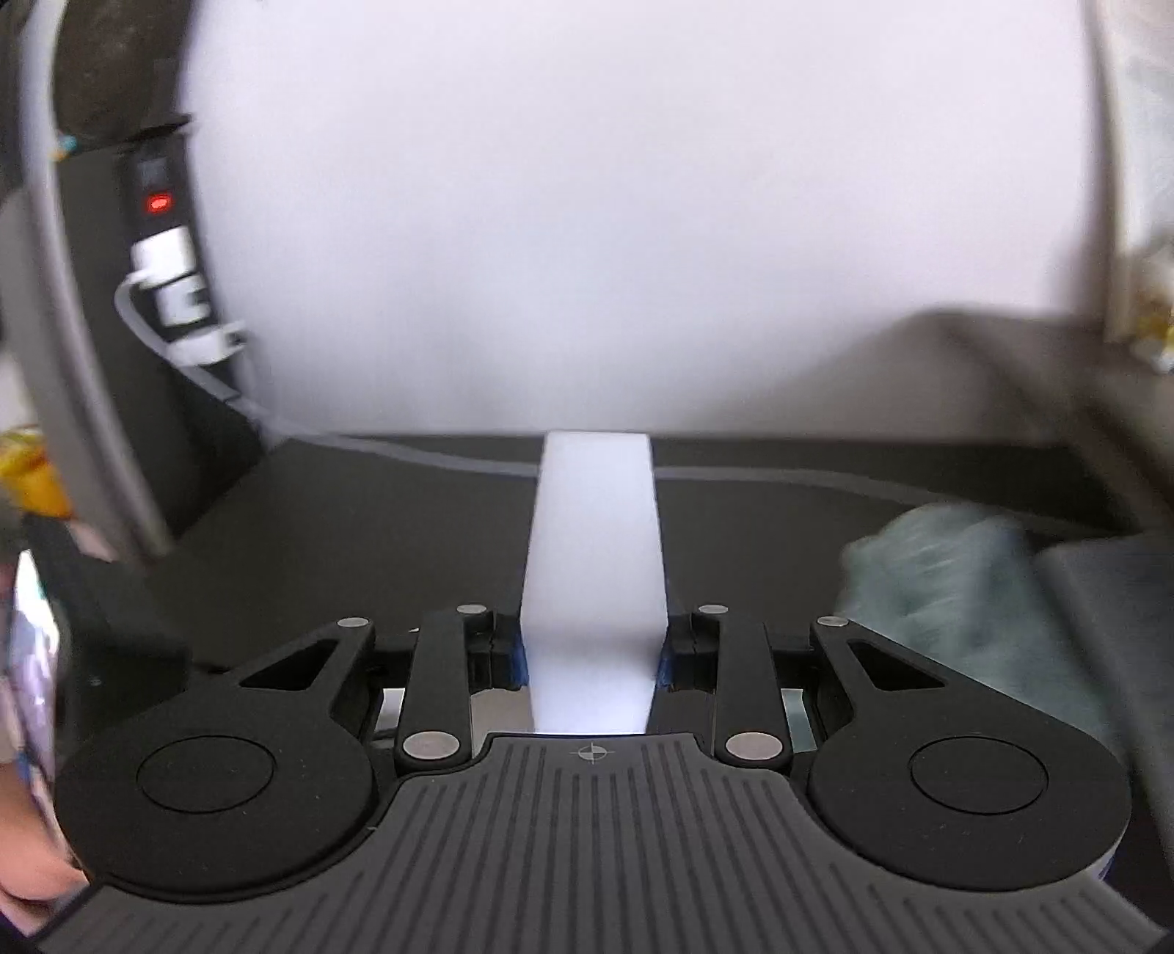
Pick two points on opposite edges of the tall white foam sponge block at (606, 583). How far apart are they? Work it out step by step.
Actual size ≈ 2.8 cm
Endpoints: (524, 583), (664, 583)
Apparent size = 664 - 524 = 140 px
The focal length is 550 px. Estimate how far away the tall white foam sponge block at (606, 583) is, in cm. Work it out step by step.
Distance from the camera = focal length × actual size / apparent size = 550 × 2.8 / 140 = 11.0 cm
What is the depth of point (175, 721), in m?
0.054
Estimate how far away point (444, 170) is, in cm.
40.2
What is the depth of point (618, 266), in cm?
42.4
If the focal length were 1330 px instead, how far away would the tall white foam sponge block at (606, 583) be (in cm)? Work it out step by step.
Distance from the camera = focal length × actual size / apparent size = 1330 × 2.8 / 140 = 26.6 cm
